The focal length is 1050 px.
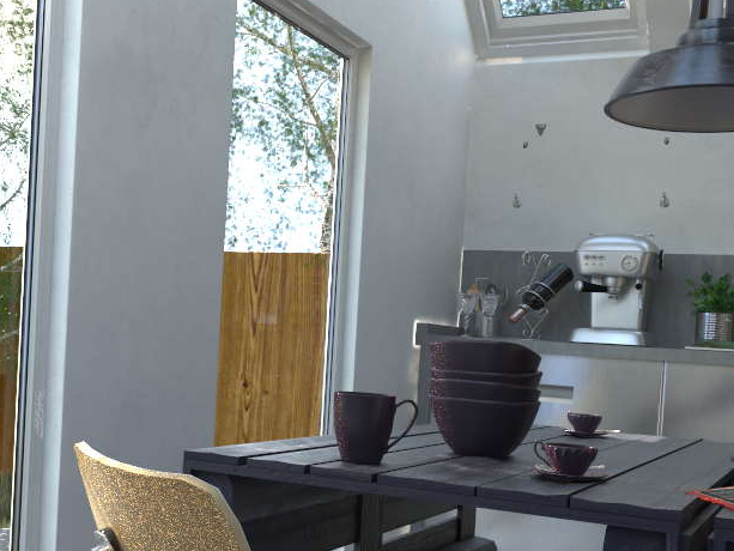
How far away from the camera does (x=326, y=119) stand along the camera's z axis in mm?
3925

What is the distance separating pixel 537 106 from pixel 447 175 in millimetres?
560

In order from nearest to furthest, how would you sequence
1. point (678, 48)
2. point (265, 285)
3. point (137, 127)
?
point (678, 48), point (137, 127), point (265, 285)

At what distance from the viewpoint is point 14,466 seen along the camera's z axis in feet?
8.10

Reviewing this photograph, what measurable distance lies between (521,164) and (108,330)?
2.85 metres

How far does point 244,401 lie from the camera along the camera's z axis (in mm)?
3420

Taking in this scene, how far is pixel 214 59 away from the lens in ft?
10.2

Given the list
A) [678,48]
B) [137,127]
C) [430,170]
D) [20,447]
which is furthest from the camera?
[430,170]

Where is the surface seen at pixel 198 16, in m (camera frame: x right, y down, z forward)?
(-0.47, -0.73, 3.01)

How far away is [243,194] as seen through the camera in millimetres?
3395

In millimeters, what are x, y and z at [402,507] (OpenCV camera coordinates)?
(82, 563, 2512)

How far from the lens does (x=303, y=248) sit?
12.4ft

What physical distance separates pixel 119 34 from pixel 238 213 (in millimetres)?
825

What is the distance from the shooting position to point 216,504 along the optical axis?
1.14 meters

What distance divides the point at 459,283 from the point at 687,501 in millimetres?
3654

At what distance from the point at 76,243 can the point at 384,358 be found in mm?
1964

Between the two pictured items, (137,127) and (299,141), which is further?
(299,141)

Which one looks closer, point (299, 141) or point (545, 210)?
point (299, 141)

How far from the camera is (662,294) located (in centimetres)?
472

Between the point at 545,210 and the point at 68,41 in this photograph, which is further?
the point at 545,210

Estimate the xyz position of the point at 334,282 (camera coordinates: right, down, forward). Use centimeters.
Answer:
(-13, 3, 402)

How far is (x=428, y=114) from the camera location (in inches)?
183

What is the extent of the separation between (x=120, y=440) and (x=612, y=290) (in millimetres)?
2488
